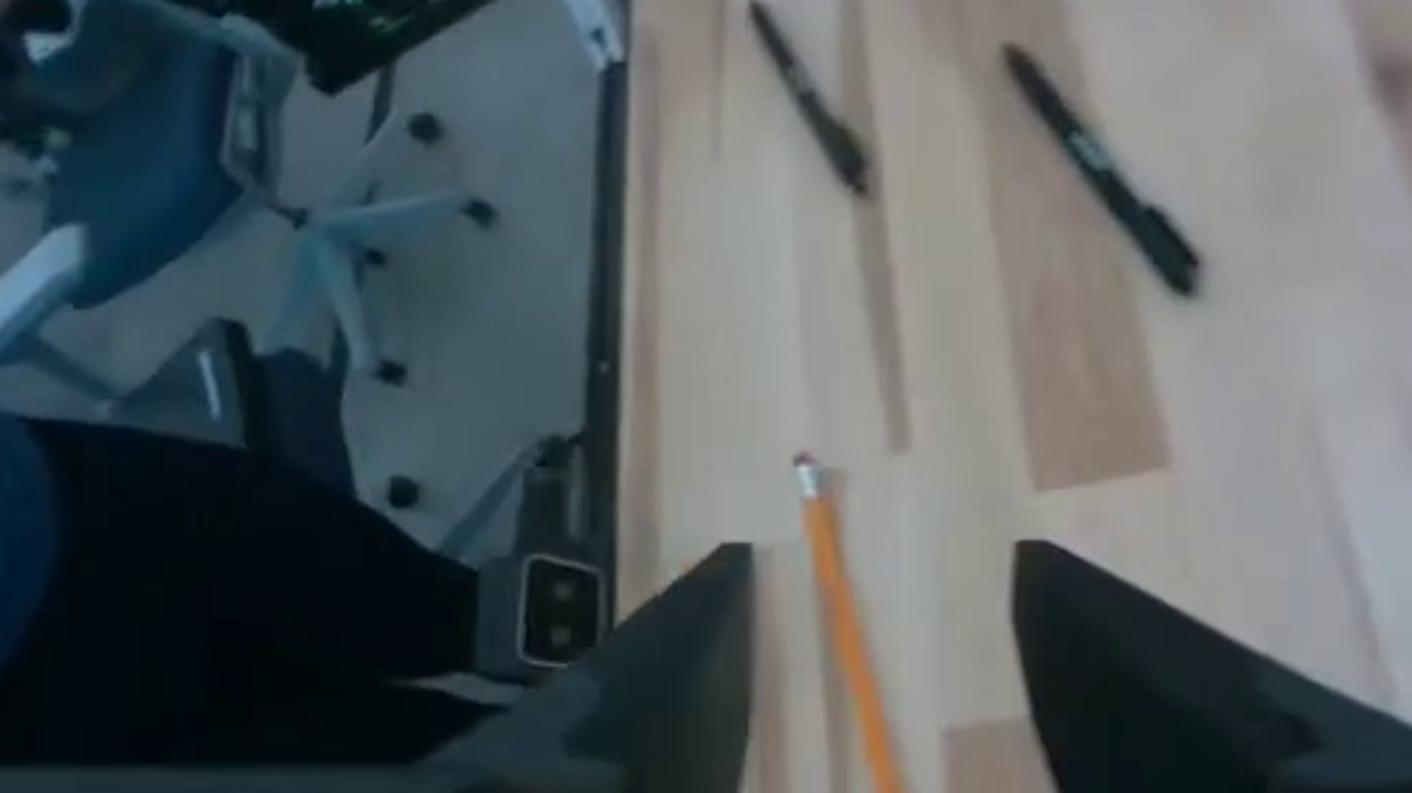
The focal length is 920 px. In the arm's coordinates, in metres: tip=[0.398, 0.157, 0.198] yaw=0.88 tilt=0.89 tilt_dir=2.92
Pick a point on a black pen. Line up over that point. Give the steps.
Black pen: at (1140, 217)
Spot straight below the gripper: (1163, 713)
Offset right in the image ≈ 0.020 m (as if seen from straight overhead; perspective puts the point's pixel left of the landing spot)
Offset up in the image ≈ 0.167 m
Image right, in the arm's axes = (cos(yaw), sin(yaw)) = (cos(0.88), sin(0.88)) = (0.637, 0.771)
Image up, in the arm's axes = (-sin(yaw), cos(yaw)) = (-0.771, 0.637)
Move = offset right * image right + offset up * image up = 0.020 * (0.637, 0.771) + 0.167 * (-0.771, 0.637) = (-0.116, 0.122) m
Target = tip + move = (0.398, 0.157) + (-0.116, 0.122) = (0.282, 0.279) m
Length of the move = sqrt((-0.116)^2 + 0.122^2) = 0.168 m
Lined up to begin with (within 0.02 m)? 0.168 >= 0.02, so no
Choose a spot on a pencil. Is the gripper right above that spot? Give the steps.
Pencil: at (822, 521)
Spot straight below the gripper: (1163, 713)
Offset right in the image ≈ -0.113 m
Offset up in the image ≈ 0.077 m
Image right, in the arm's axes = (cos(yaw), sin(yaw)) = (cos(0.88), sin(0.88)) = (0.637, 0.771)
Image up, in the arm's axes = (-sin(yaw), cos(yaw)) = (-0.771, 0.637)
Move = offset right * image right + offset up * image up = -0.113 * (0.637, 0.771) + 0.077 * (-0.771, 0.637) = (-0.131, -0.038) m
Target = tip + move = (0.398, 0.157) + (-0.131, -0.038) = (0.267, 0.119) m
Length of the move = sqrt((-0.131)^2 + (-0.038)^2) = 0.136 m
Lined up (within 0.02 m)? 0.136 >= 0.02, so no
